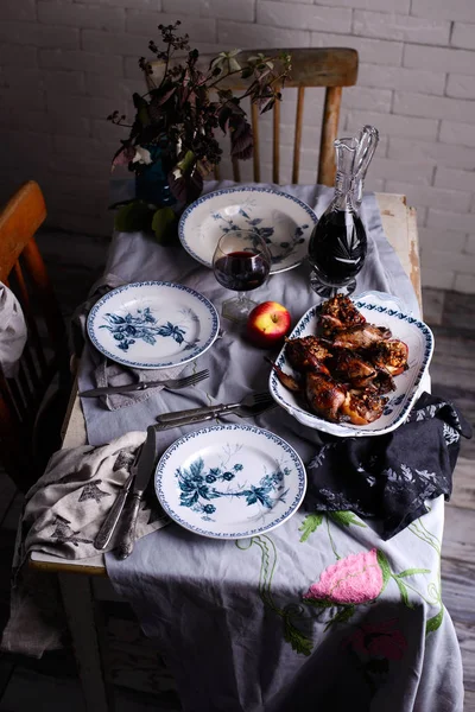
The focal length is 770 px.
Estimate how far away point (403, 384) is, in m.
1.166
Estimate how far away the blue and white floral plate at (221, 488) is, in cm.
101.8
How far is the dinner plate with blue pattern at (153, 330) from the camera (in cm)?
127.6
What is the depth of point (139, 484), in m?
0.997
